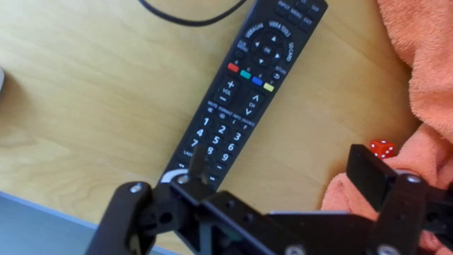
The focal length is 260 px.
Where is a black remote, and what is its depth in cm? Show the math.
Position in the image: (280, 23)
Edges: (218, 71), (270, 102)
Size in the image = √((270 - 218)² + (102 - 71)²) = 61 px
Real size ≈ 4.8 cm
Depth = focal length × real size / size in the image = 260 × 4.8 / 61 = 20.5 cm
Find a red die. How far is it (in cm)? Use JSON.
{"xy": [383, 147], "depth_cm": 25.2}
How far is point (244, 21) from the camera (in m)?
0.190
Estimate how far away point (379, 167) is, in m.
0.127
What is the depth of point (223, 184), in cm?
25.7
